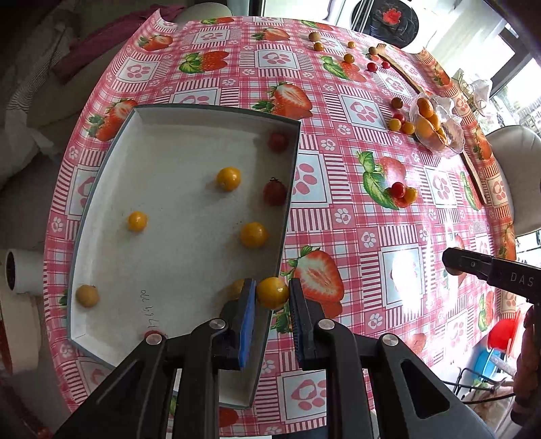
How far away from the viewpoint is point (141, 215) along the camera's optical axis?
17.9 centimetres

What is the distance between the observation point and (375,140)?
0.257 m

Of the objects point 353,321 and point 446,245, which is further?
point 446,245

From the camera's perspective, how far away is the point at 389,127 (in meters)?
0.265

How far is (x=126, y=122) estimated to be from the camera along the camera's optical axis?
0.602 feet

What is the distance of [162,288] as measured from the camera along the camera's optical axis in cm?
18.0

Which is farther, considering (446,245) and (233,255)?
(446,245)

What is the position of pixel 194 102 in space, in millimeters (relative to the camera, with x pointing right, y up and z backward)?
(-109, 180, -238)

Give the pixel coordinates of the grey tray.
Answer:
(283,208)

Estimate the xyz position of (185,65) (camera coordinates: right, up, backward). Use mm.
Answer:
(-153, 290, -256)

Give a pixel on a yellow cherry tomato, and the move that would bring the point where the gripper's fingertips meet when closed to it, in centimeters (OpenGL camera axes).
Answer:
(273,292), offset (0.1, -0.1, 1.4)

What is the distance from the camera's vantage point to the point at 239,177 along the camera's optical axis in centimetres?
19.9

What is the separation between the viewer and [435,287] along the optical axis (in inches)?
8.67

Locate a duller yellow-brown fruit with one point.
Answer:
(86,295)

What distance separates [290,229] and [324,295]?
3.05 inches

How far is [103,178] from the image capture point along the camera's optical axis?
0.174 m

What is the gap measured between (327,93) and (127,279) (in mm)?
370

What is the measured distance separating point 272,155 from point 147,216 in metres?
0.153

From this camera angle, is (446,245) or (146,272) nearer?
(146,272)

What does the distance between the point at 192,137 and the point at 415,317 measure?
361mm
